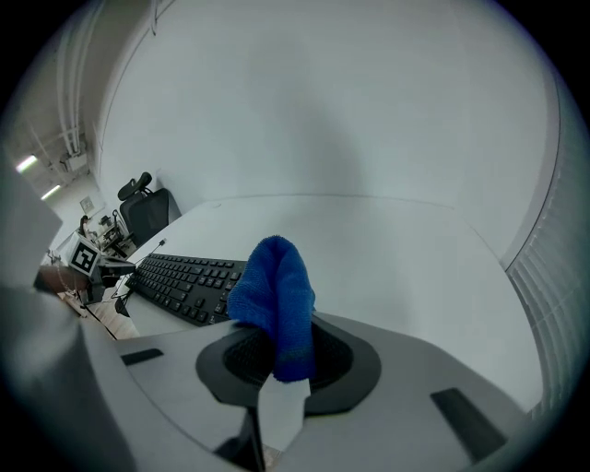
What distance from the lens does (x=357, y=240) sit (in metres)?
0.276

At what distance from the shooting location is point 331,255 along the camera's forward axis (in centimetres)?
25.3

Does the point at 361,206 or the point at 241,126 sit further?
the point at 241,126

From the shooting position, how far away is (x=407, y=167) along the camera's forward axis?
33.3 cm

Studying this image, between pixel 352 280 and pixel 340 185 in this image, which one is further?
pixel 340 185

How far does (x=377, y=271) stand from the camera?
0.679 feet

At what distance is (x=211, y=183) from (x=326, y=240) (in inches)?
26.83

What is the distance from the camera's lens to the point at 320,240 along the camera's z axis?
0.966 ft

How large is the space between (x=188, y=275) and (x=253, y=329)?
0.781 ft

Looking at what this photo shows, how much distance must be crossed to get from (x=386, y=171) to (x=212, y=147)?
0.713 meters

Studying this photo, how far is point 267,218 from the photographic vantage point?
409 millimetres

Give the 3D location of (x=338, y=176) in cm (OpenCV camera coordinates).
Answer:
(15.5, -21.6, 43.7)

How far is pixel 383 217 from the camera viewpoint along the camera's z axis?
329mm

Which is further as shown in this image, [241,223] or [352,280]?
[241,223]

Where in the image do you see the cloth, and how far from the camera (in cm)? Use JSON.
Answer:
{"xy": [274, 300], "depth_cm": 9.3}

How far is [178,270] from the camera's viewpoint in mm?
246

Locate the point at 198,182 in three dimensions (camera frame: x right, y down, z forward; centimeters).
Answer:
(-53.5, -32.6, 67.4)

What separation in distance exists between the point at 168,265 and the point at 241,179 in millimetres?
463
